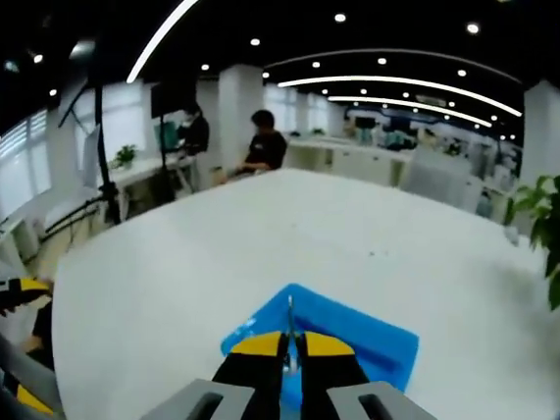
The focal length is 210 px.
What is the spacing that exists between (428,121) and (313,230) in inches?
207.66

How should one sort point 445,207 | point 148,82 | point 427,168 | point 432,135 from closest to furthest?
point 445,207 → point 427,168 → point 148,82 → point 432,135

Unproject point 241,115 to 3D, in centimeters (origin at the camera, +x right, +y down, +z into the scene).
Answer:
(-72.5, -178.0, 356.6)

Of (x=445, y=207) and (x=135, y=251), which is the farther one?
(x=445, y=207)

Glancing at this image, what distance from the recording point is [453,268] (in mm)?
317

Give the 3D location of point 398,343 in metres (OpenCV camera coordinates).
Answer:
(0.128, 0.143, 0.163)

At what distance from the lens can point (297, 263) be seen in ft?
1.226

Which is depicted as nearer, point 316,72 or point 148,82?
point 148,82

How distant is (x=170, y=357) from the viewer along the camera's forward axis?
0.186 meters

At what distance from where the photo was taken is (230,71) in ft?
10.591

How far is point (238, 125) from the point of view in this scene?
11.797 ft

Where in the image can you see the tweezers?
[289, 319]

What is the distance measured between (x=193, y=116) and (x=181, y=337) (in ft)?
8.196

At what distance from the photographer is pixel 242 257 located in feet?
1.294

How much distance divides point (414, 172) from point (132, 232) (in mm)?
1518

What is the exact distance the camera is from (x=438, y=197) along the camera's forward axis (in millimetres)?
1039

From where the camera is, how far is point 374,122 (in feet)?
14.218

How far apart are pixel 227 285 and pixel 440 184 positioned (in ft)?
4.462
